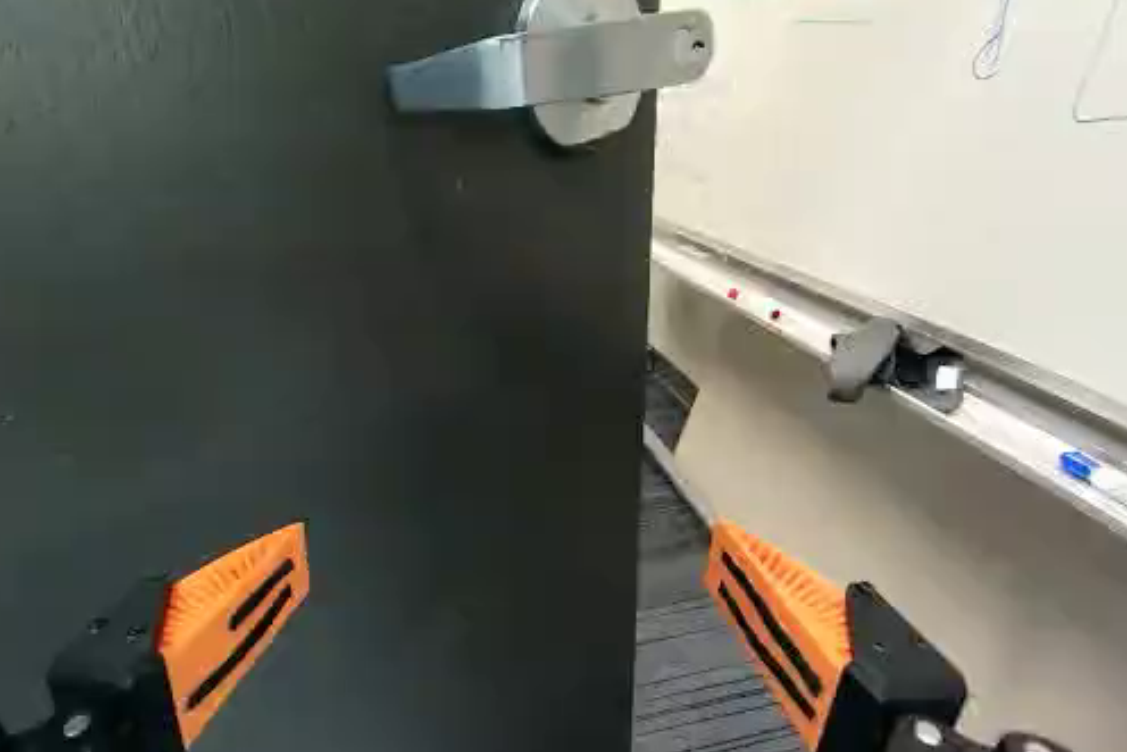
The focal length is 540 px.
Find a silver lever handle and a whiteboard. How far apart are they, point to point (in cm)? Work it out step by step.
Silver lever handle: pixel (580, 57), depth ~ 20.4 cm
Whiteboard: pixel (939, 121), depth ~ 55.8 cm
Offset across the image ~ 46.9 cm
Depth offset = 55.8 - 20.4 = 35.4 cm
Total distance = sqrt(offset across the image**2 + depth offset**2) = sqrt(46.9**2 + 35.4**2) = 58.8 cm
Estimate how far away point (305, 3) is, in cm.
19.9
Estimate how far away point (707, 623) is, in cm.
112.5
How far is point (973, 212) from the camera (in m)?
0.54
